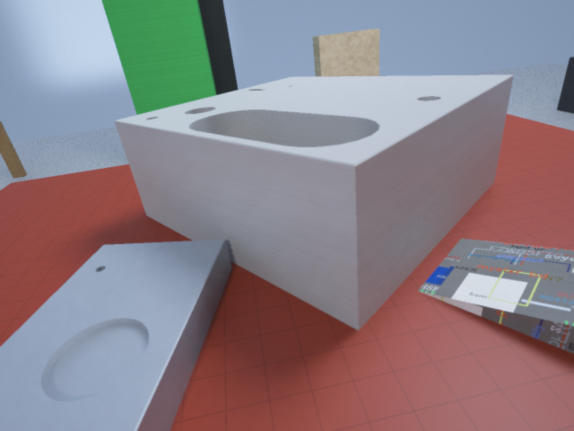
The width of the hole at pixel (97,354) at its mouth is 4 cm.
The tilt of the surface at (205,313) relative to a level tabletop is 90 deg.
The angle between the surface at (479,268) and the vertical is 78 deg.
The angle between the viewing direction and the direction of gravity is 62 deg.
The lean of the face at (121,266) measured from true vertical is 90 deg.
